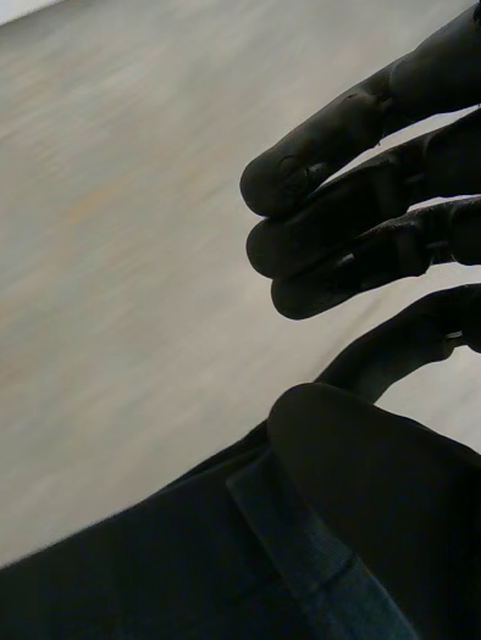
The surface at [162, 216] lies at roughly forty-nine centimetres from the camera.
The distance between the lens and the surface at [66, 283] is forty-six centimetres.
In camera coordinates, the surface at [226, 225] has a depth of fifty centimetres.
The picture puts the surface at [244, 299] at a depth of fifty centimetres.
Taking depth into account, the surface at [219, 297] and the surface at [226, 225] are eight centimetres apart.
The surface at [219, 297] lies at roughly fifty centimetres from the camera.
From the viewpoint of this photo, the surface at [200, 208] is fifty centimetres away.
